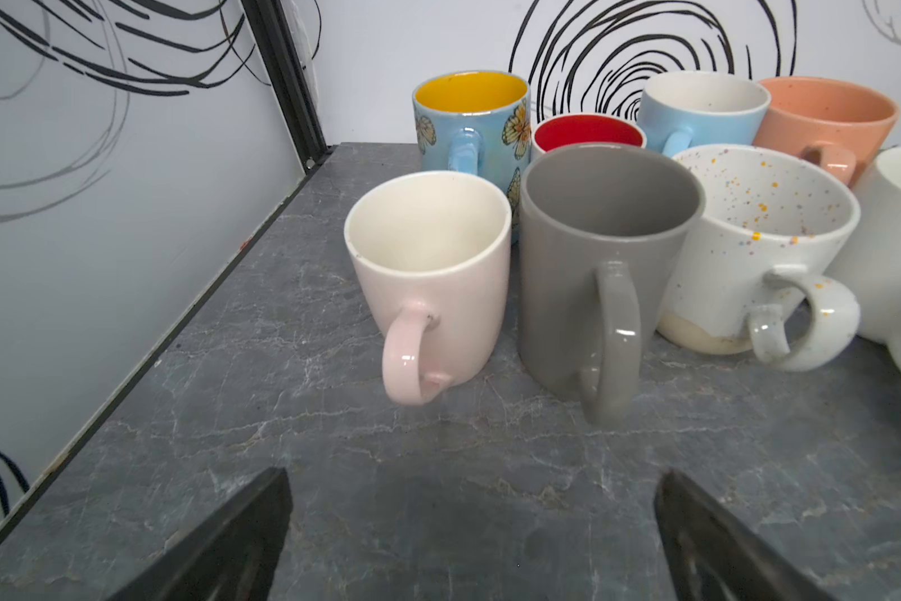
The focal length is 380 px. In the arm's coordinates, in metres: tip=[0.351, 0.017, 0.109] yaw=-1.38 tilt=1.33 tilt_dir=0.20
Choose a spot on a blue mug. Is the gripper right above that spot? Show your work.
Blue mug: pixel (721, 95)
Going straight down, the gripper lands at: (483, 595)
Gap right in the image: about 0.202 m
Gap up in the image: about 0.269 m
Image right, in the arm's axes = (cos(yaw), sin(yaw)) = (cos(-1.38), sin(-1.38)) = (0.190, -0.982)
Image up, in the arm's axes = (-sin(yaw), cos(yaw)) = (0.982, 0.190)
Move = gap right * image right + gap up * image up = 0.202 * (0.190, -0.982) + 0.269 * (0.982, 0.190) = (0.303, -0.147) m
Target = tip + move = (0.351, 0.017) + (0.303, -0.147) = (0.654, -0.130) m
Length of the move = sqrt(0.303^2 + (-0.147)^2) = 0.337 m
Lined up (within 0.02 m)? 0.337 >= 0.02, so no
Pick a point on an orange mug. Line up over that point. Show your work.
Orange mug: pixel (823, 135)
Going straight down, the gripper lands at: (483, 595)
Gap right in the image: about 0.238 m
Gap up in the image: about 0.205 m
Image right, in the arm's axes = (cos(yaw), sin(yaw)) = (cos(-1.38), sin(-1.38)) = (0.190, -0.982)
Image up, in the arm's axes = (-sin(yaw), cos(yaw)) = (0.982, 0.190)
Move = gap right * image right + gap up * image up = 0.238 * (0.190, -0.982) + 0.205 * (0.982, 0.190) = (0.247, -0.195) m
Target = tip + move = (0.351, 0.017) + (0.247, -0.195) = (0.598, -0.178) m
Length of the move = sqrt(0.247^2 + (-0.195)^2) = 0.315 m
Lined up before moving (within 0.02 m)? 0.315 >= 0.02, so no
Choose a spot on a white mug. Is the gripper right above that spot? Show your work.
White mug: pixel (778, 222)
Going straight down, the gripper lands at: (483, 595)
Gap right in the image: about 0.189 m
Gap up in the image: about 0.153 m
Image right, in the arm's axes = (cos(yaw), sin(yaw)) = (cos(-1.38), sin(-1.38)) = (0.190, -0.982)
Image up, in the arm's axes = (-sin(yaw), cos(yaw)) = (0.982, 0.190)
Move = gap right * image right + gap up * image up = 0.189 * (0.190, -0.982) + 0.153 * (0.982, 0.190) = (0.186, -0.157) m
Target = tip + move = (0.351, 0.017) + (0.186, -0.157) = (0.537, -0.140) m
Length of the move = sqrt(0.186^2 + (-0.157)^2) = 0.243 m
Lined up (within 0.02 m)? 0.243 >= 0.02, so no
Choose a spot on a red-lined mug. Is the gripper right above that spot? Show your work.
Red-lined mug: pixel (572, 128)
Going straight down, the gripper lands at: (483, 595)
Gap right in the image: about 0.087 m
Gap up in the image: about 0.271 m
Image right, in the arm's axes = (cos(yaw), sin(yaw)) = (cos(-1.38), sin(-1.38)) = (0.190, -0.982)
Image up, in the arm's axes = (-sin(yaw), cos(yaw)) = (0.982, 0.190)
Move = gap right * image right + gap up * image up = 0.087 * (0.190, -0.982) + 0.271 * (0.982, 0.190) = (0.283, -0.034) m
Target = tip + move = (0.351, 0.017) + (0.283, -0.034) = (0.634, -0.017) m
Length of the move = sqrt(0.283^2 + (-0.034)^2) = 0.285 m
Lined up (within 0.02 m)? 0.285 >= 0.02, so no
